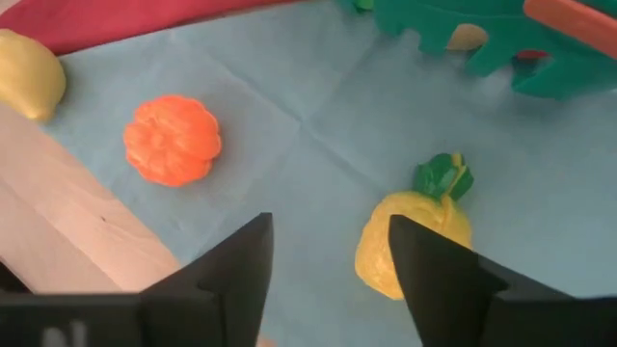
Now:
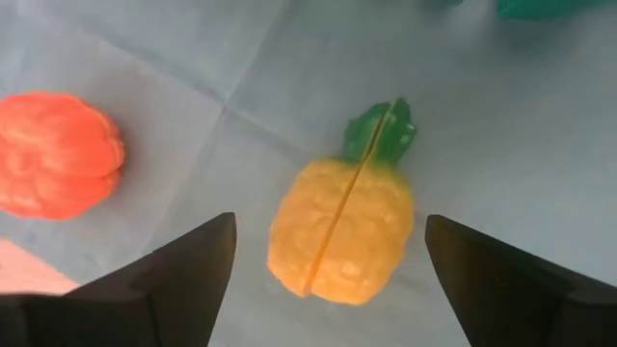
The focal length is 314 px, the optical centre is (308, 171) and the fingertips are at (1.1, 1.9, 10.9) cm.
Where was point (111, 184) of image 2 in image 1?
[208, 168]
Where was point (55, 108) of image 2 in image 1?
[188, 108]
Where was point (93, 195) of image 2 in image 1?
[196, 173]
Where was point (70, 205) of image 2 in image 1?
[181, 176]
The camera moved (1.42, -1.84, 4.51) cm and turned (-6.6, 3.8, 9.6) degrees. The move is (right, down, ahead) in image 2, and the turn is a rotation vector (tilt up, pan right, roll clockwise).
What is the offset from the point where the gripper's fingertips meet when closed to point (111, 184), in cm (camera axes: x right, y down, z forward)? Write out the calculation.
Same point in image 1: (208, 168)
Lens distortion: small
Corrected for the turn = (208, 168) rotated by (6.6, -3.8, -9.6) degrees = (182, 150)
Disparity in x = 182 - 111 = 71 px
Pixels from centre = 182 - 308 = -126 px
Depth = (focal length · move right - pixels from centre · move ahead) / disparity = (314 · 1.42 - (-126) · 4.51) / 71 = (445.88 - (-568.26)) / 71 = 1014.14 / 71 = 14.3 cm
Right of the camera = (x - centre x) · depth / focal length = (111 - 308) · 14.3 / 314 = -9.0 cm
Down from the camera = (y - centre y) · depth / focal length = (184 - 171) · 14.3 / 314 = 0.6 cm
Offset = (right, down, depth) - fingertips = (-9.0, 0.6, 14.3) - (1.1, 1.9, 10.9) = (-10.1, -1.3, 3.4) cm
Between the fingers? no
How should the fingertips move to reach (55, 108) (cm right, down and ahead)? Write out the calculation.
Same point in image 1: (188, 108)
Lens distortion: small
Corrected for the turn = (188, 108) rotated by (6.6, -3.8, -9.6) degrees = (147, 91)
Disparity in x = 147 - 55 = 92 px
Pixels from centre = 147 - 308 = -161 px
Depth = (focal length · move right - pixels from centre · move ahead) / disparity = (314 · 1.42 - (-161) · 4.51) / 92 = (445.88 - (-726.11)) / 92 = 1171.99 / 92 = 12.7 cm
Right of the camera ≈ -10.4 cm
Down from the camera ≈ -2.6 cm
Offset = (right, down, depth) - fingertips = (-10.4, -2.6, 12.7) - (1.1, 1.9, 10.9) = (-11.5, -4.5, 1.8) cm
Between the fingers? no
